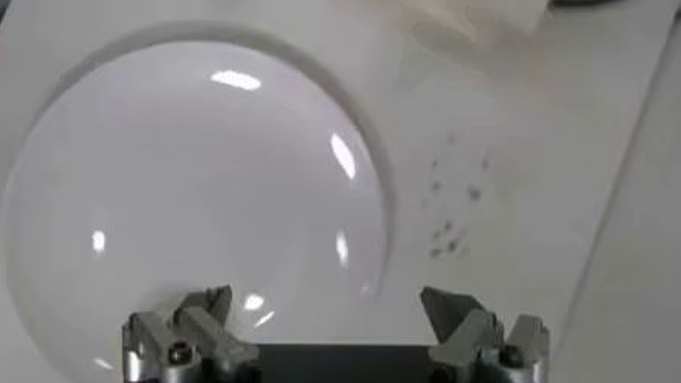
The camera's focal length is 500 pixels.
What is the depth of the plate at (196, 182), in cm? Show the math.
True size ≈ 31.3 cm
Edges: (7, 259), (370, 157)
Size in pixels = √((370 − 7)² + (259 − 157)²) = 377 px
Depth = focal length × true size ÷ size in pixels = 500 × 31.3 ÷ 377 = 41.5 cm
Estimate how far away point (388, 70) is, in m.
0.474
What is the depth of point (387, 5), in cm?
47.2
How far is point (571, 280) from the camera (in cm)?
52.1
